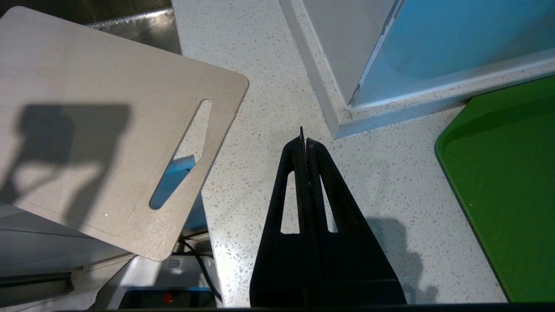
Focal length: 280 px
From the lens, the green tray @ 507,182 is about 0.350 metres away.
The spot at pixel 531,63 sits 0.382 metres from the camera.
Taking depth into account, the green tray @ 507,182 and the spot at pixel 258,69 are 0.361 metres apart.
As the crow flies, the spot at pixel 472,273 to the spot at pixel 531,63 is 0.304 metres.
The Euclidean distance from the spot at pixel 518,250 to the spot at pixel 224,258 measures 0.334 metres.
